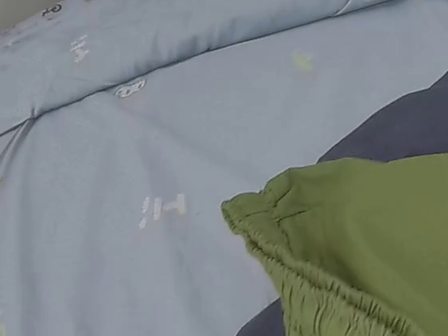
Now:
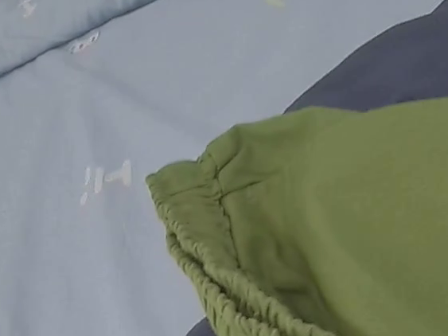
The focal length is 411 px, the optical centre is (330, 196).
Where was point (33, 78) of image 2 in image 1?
[83, 116]
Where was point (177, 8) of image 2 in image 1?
[217, 65]
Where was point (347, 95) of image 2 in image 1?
[370, 149]
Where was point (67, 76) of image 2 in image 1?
[117, 118]
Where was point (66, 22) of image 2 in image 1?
[115, 69]
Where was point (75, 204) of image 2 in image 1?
[135, 227]
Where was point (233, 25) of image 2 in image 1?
[269, 84]
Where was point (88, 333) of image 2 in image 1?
[151, 331]
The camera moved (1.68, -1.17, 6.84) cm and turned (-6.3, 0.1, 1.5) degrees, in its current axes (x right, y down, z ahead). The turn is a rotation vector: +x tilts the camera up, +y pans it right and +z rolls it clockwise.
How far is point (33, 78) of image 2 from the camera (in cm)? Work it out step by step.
In image 1: (83, 116)
Lens distortion: too large to triangulate
Estimated depth ≈ 41.5 cm
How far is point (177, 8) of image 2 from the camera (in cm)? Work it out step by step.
In image 1: (217, 65)
Lens distortion: too large to triangulate
Estimated depth ≈ 40.8 cm
